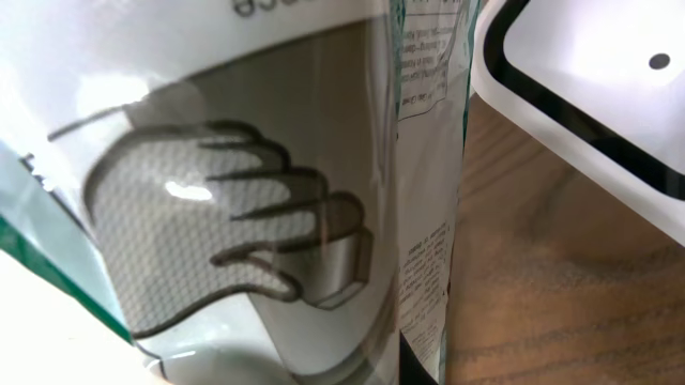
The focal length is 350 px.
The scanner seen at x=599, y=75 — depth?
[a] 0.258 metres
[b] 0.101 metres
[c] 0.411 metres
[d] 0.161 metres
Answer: [b]
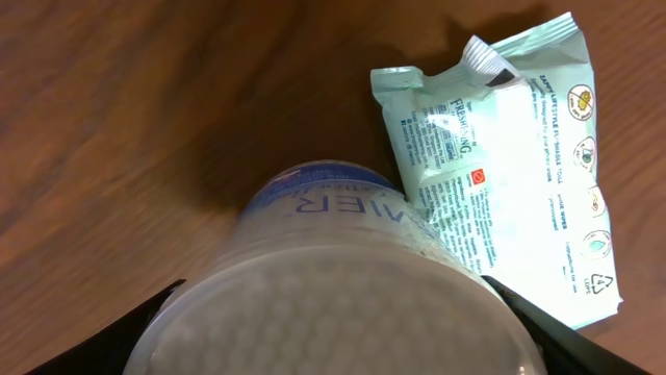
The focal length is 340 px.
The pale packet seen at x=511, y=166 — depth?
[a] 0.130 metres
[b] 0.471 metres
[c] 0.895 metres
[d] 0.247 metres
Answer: [a]
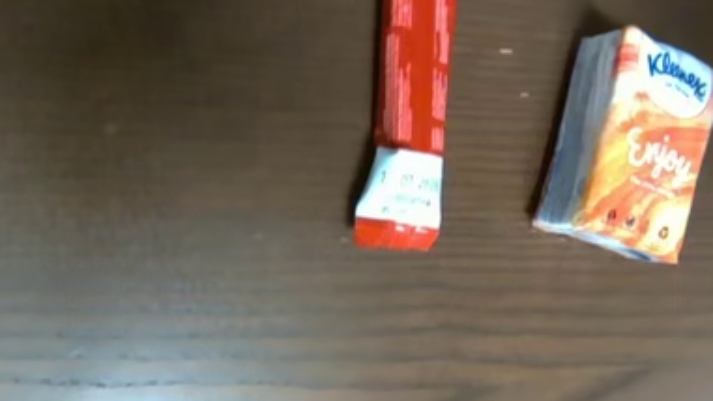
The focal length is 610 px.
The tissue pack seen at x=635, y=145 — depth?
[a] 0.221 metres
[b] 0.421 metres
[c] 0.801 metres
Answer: [a]
